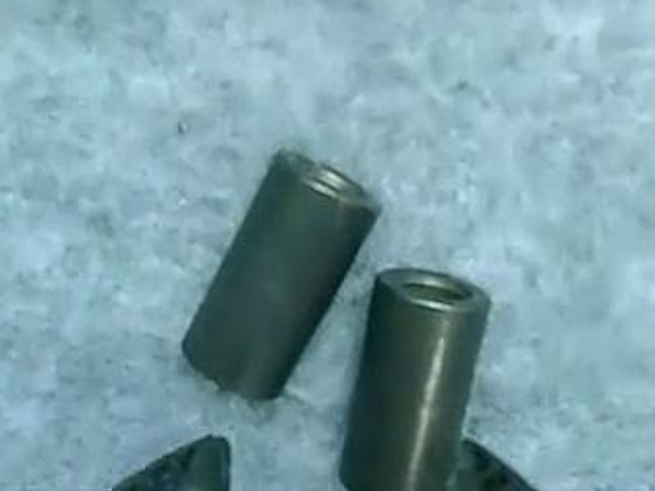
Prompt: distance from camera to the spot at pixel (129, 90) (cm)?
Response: 14.4 cm

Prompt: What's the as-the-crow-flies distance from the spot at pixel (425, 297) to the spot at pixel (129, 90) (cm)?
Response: 5.5 cm

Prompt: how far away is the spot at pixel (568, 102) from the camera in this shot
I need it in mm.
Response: 139 mm

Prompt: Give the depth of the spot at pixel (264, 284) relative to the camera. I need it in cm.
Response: 13.6 cm

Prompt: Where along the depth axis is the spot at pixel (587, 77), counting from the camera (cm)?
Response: 13.8 cm

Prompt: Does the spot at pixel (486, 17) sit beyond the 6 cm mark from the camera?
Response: Yes

